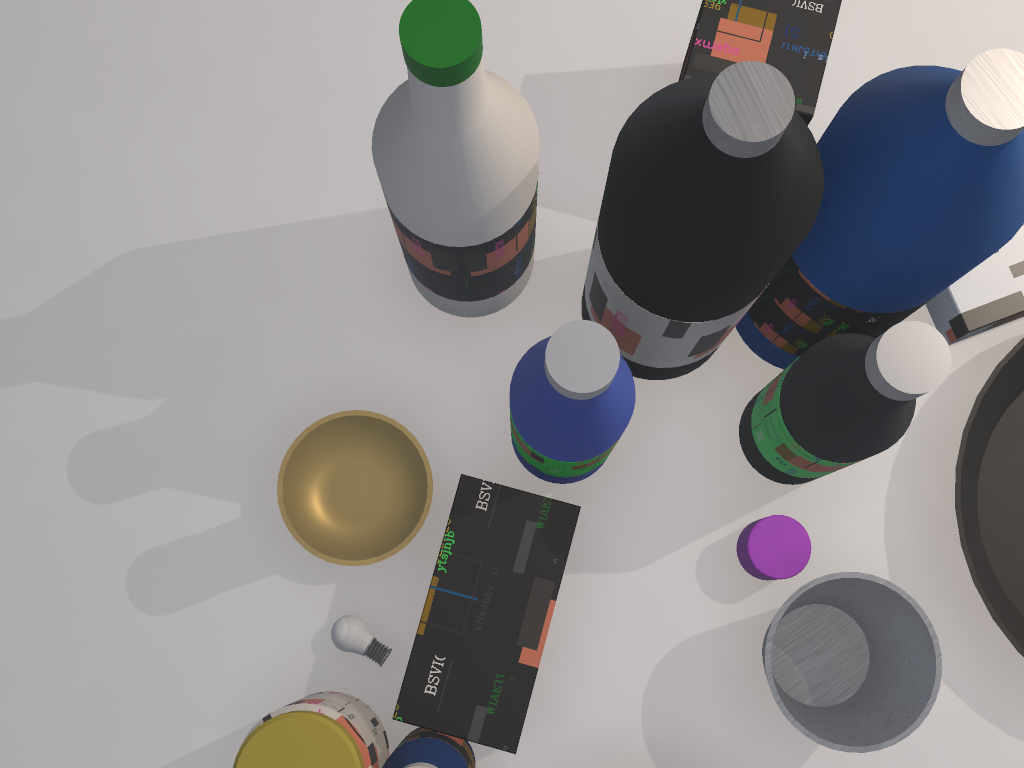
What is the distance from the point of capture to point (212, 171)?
758 millimetres

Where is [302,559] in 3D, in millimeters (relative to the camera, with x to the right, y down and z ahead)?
(-120, 101, 718)

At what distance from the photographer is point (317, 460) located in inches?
28.32

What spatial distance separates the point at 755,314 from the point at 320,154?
0.279 m

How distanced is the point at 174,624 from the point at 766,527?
0.338 metres

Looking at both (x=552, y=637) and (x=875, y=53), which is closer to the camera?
(x=552, y=637)

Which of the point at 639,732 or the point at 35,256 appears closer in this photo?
the point at 639,732

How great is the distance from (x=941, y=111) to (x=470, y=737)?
372mm

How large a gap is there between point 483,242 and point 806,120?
0.599 feet

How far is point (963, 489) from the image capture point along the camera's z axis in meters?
0.685

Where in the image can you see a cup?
(853, 662)

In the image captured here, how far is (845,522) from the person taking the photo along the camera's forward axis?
721mm

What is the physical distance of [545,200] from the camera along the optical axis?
75.4cm

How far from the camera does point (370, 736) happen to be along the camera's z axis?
638mm

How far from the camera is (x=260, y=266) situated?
29.46 inches

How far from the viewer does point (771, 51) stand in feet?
2.092

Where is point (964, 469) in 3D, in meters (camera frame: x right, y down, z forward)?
(0.249, 0.047, 0.688)

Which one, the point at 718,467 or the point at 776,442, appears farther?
the point at 718,467
